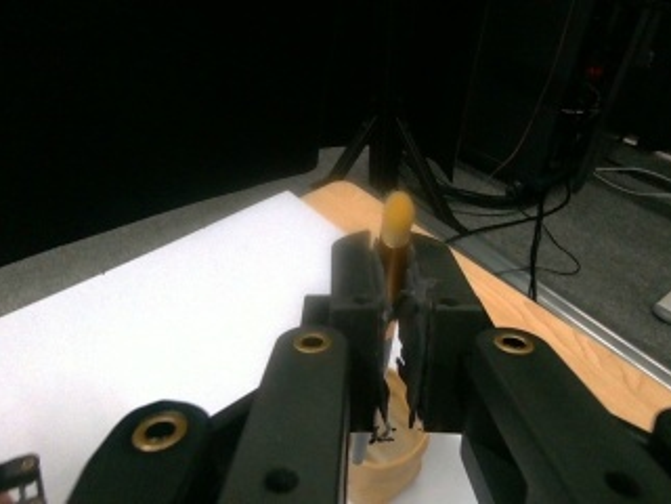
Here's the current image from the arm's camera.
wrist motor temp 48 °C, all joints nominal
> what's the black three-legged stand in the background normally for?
holding something up, like a backdrop or light
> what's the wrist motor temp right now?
48 °C
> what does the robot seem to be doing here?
It seems to be holding a thin yellow-tipped object over a small tan container.
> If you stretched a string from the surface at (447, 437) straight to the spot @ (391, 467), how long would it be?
10.7 centimeters
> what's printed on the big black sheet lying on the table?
the sheet is white, and looks blank
